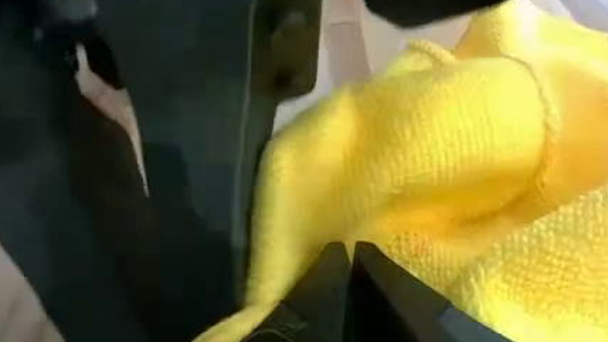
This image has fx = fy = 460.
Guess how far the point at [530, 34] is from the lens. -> 5.3in
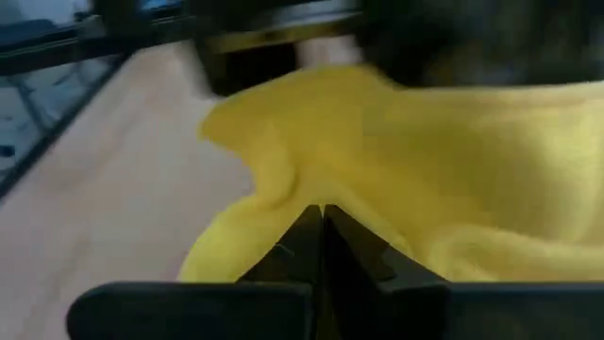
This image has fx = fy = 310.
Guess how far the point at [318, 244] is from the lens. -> 3.0in
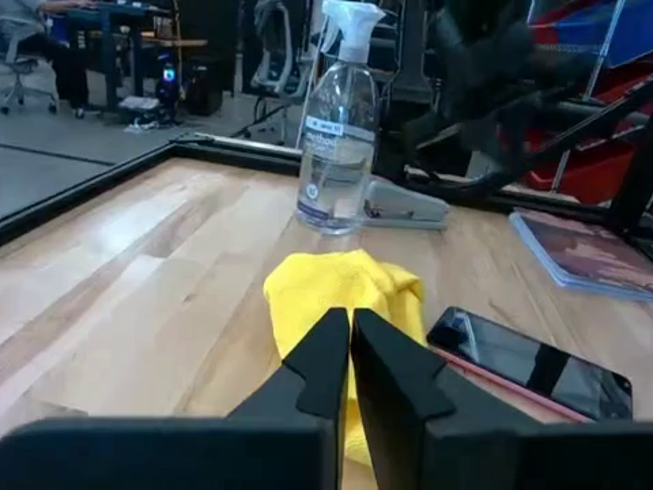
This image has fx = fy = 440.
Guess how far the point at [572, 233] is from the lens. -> 27.1in
